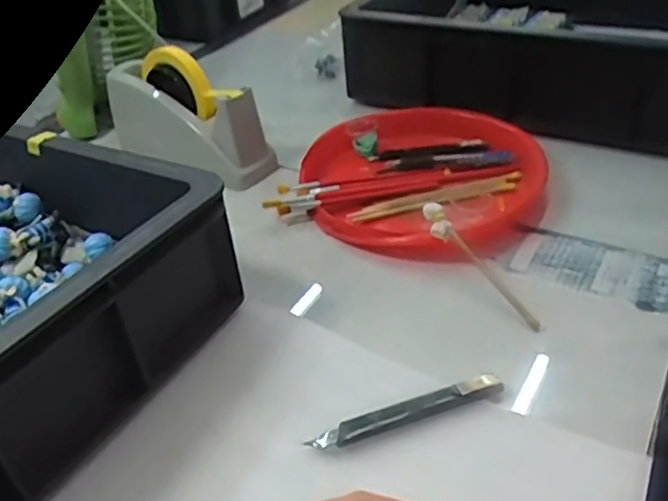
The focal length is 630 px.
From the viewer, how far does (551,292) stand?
0.528 metres

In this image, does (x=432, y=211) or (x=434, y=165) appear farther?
(x=434, y=165)

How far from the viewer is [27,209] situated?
58.3 cm

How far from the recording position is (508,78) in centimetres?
87.2

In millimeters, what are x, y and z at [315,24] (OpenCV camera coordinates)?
(-28, -335, 933)

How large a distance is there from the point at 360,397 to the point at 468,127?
0.437 metres

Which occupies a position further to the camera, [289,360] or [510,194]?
[510,194]

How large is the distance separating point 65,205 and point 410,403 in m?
0.370

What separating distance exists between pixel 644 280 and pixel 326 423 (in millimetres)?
306

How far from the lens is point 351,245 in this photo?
60.9 centimetres

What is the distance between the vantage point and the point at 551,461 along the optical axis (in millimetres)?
391

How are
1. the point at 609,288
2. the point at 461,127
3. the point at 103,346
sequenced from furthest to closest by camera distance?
the point at 461,127, the point at 609,288, the point at 103,346

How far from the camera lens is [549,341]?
473mm

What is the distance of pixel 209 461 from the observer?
16.24 inches

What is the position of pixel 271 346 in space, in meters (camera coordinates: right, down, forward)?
(-0.048, 0.074, 0.487)

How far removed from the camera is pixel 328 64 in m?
0.962

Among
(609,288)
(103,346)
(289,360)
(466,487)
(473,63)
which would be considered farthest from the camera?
(473,63)

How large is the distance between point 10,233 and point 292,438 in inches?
12.54

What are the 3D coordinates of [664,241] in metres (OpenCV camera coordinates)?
(0.311, -0.009, 0.592)

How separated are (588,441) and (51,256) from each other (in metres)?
0.472

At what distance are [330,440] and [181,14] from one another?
943mm

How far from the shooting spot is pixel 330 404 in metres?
0.436

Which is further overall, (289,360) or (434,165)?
(434,165)
